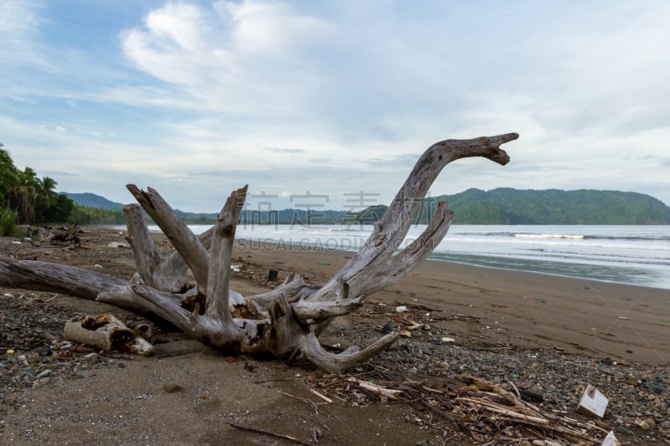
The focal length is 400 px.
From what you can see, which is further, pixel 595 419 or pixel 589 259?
pixel 589 259

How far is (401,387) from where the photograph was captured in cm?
318

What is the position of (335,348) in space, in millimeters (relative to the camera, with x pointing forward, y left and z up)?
(4238, -4, -1325)

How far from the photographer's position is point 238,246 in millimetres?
22141

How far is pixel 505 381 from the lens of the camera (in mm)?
3832

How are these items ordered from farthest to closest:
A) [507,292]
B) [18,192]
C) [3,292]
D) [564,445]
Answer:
[18,192] → [507,292] → [3,292] → [564,445]

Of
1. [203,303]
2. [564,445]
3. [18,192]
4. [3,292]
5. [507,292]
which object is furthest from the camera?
[18,192]

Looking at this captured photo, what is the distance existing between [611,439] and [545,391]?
1.00m

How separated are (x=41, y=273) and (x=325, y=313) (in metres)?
2.75

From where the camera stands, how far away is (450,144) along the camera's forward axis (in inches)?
173

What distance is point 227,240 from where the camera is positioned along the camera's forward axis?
3.22 m

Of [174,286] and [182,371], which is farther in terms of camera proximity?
[174,286]

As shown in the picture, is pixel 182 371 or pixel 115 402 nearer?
pixel 115 402

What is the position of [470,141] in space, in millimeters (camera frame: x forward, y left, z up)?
(4418, -1487, 893)

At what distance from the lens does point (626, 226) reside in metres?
66.9

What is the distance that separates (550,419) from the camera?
9.46 feet

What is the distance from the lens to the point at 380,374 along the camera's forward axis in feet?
11.6

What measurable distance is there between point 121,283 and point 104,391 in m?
1.50

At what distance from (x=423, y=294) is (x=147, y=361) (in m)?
6.86

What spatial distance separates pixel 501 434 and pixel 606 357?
361 centimetres

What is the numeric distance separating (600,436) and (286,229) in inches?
1919

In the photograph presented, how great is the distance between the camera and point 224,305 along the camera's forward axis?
3.48m

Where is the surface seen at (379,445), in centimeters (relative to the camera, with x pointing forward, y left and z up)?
(246, -27, -137)
